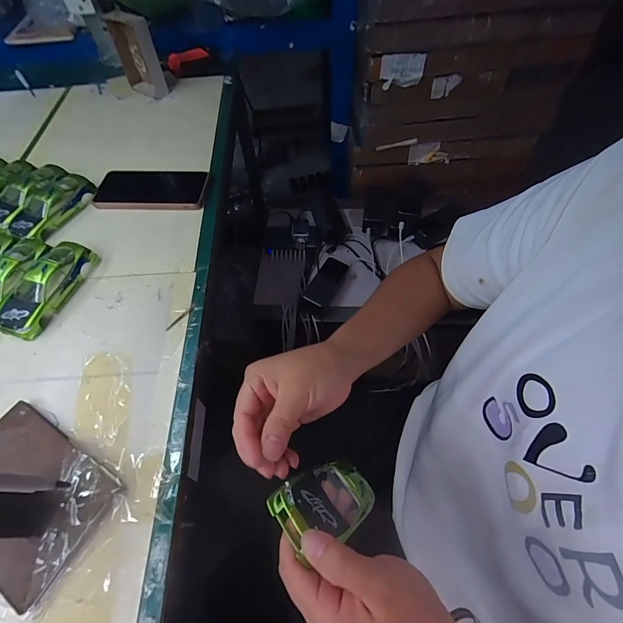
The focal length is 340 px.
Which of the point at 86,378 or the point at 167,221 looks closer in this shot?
the point at 86,378

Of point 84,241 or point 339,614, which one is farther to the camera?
point 84,241

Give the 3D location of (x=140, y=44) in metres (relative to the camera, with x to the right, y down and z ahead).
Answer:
(-0.305, -0.475, 0.603)

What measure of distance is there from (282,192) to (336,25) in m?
0.483

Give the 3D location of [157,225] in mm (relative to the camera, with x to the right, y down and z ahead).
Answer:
(-215, -120, 474)

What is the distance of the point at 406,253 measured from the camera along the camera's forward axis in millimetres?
827

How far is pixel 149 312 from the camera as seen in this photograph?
401mm

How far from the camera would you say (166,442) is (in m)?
0.324

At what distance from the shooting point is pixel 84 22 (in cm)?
68.9

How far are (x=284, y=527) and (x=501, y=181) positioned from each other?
3.315 ft

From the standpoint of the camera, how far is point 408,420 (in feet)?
1.500

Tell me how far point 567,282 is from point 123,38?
2.589ft

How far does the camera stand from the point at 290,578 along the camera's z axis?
199mm

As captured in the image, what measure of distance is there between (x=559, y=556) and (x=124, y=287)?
482 millimetres

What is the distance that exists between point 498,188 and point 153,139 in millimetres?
871

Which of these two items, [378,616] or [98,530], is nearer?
[378,616]

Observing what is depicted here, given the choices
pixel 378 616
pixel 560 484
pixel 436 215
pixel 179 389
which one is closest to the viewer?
pixel 378 616

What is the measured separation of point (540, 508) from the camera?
0.241 metres

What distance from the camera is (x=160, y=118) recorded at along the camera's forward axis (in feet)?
2.085

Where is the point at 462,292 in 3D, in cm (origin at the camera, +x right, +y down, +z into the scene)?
(15.5, -2.0, 35.0)

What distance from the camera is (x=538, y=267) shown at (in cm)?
25.8

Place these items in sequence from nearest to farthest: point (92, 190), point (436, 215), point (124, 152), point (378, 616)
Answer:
point (378, 616)
point (92, 190)
point (124, 152)
point (436, 215)

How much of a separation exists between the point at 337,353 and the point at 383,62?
2.238 feet
